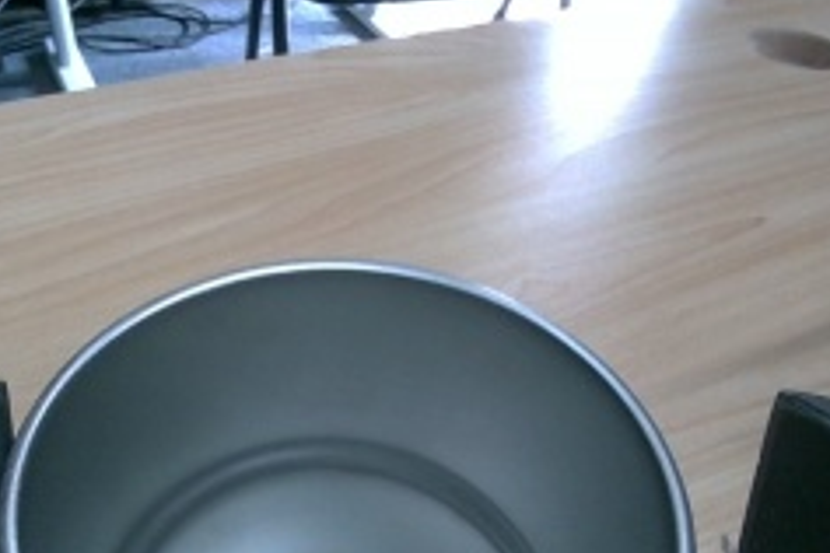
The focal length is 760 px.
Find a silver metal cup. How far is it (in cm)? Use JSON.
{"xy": [344, 537], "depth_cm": 13.3}
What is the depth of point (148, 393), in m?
0.102
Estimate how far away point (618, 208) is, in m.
0.279
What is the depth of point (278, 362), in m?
0.112
